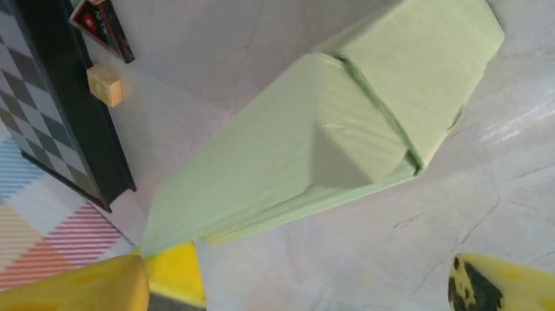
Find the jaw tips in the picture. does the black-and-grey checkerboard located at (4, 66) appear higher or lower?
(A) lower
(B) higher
(B) higher
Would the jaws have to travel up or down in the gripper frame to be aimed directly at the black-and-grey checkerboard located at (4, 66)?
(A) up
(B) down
(B) down
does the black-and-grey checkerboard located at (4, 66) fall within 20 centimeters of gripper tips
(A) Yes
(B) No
(B) No
